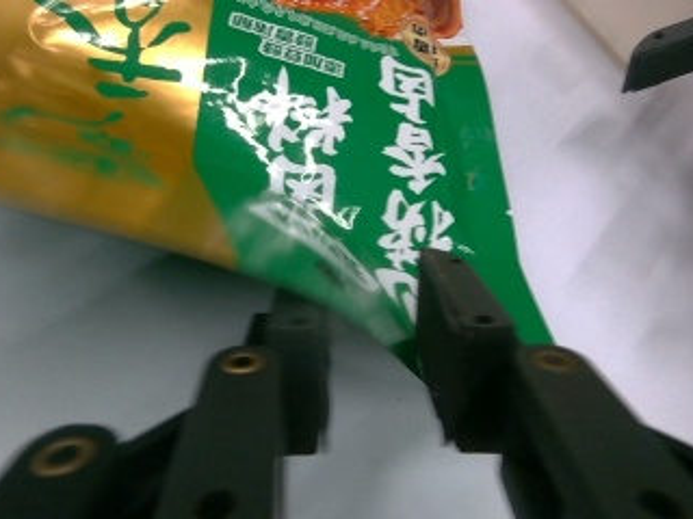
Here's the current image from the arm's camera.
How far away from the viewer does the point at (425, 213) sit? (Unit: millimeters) 128 millimeters.
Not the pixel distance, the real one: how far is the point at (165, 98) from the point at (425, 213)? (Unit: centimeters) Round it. 7 centimeters.
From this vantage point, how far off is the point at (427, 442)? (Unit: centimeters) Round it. 12 centimeters.
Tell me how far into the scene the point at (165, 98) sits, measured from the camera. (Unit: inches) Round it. 4 inches.
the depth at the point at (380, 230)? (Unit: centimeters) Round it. 12 centimeters.
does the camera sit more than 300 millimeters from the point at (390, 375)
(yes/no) No.
